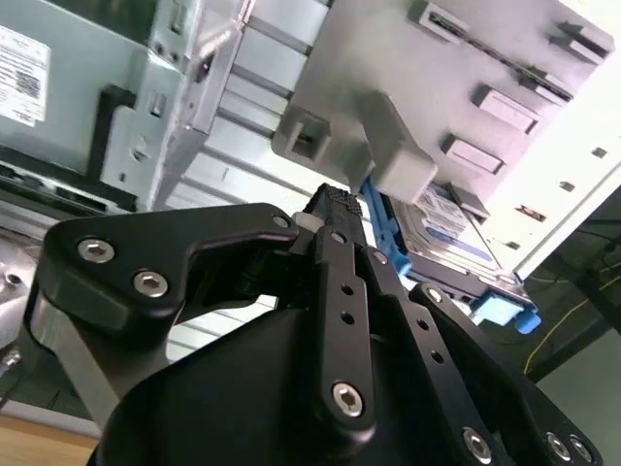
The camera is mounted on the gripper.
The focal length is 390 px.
Measured from the camera, the closer of point (221, 225) and point (608, 104) is point (221, 225).
The camera is separated from point (45, 146) by 19.6 cm.
Depth-wise, of point (506, 220) and point (572, 113), the nearer is point (572, 113).
In camera coordinates, point (257, 345) has a depth of 7.5 cm.
distance from point (572, 113) to point (257, 345) is roughly 38.7 cm
The real-world distance between point (221, 225) and point (608, 104) is approximately 39.3 cm.
